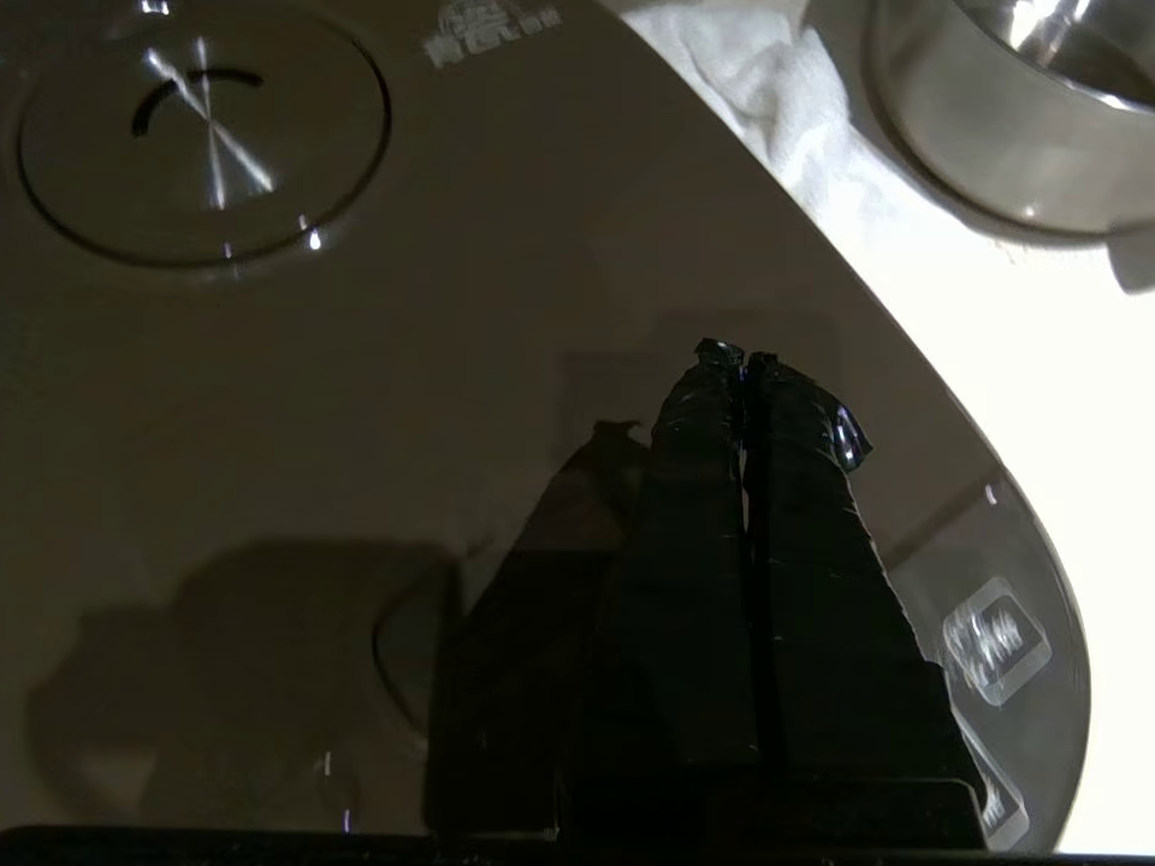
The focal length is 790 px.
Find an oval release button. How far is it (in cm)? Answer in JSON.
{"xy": [418, 645], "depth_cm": 16.1}
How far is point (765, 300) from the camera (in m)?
0.198
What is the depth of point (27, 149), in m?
0.195
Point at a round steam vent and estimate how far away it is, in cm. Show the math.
Location: (201, 132)
Endpoints: (18, 130), (385, 140)
Size in pixels = √((385 - 18)² + (140 - 130)²) = 367 px
True size ≈ 9.1 cm
Distance from the camera = focal length × true size / size in pixels = 790 × 9.1 / 367 = 19.6 cm
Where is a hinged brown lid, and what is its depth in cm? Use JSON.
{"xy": [396, 396], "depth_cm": 18.0}
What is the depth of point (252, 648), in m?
0.159
